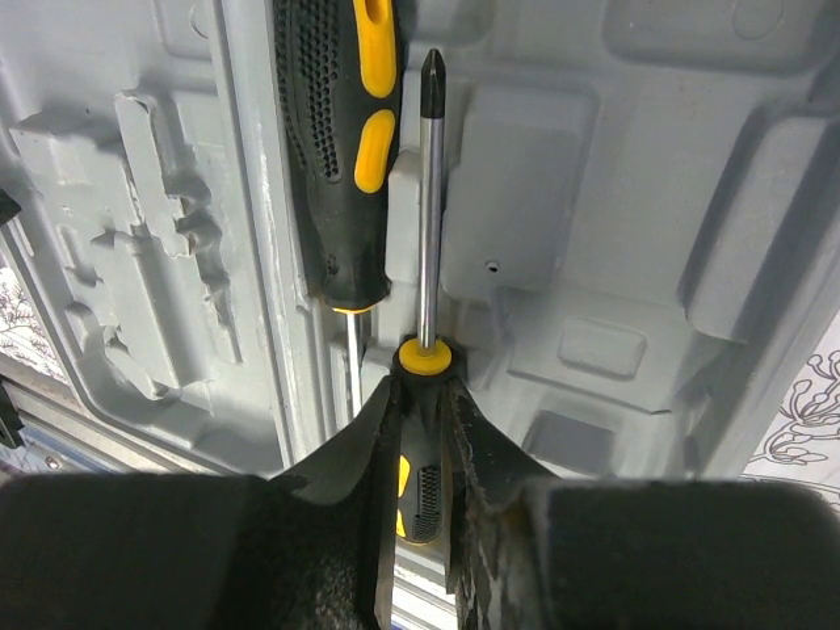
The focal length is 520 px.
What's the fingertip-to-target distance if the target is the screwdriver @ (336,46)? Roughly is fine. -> About 9 cm.
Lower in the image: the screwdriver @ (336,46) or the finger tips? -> The finger tips.
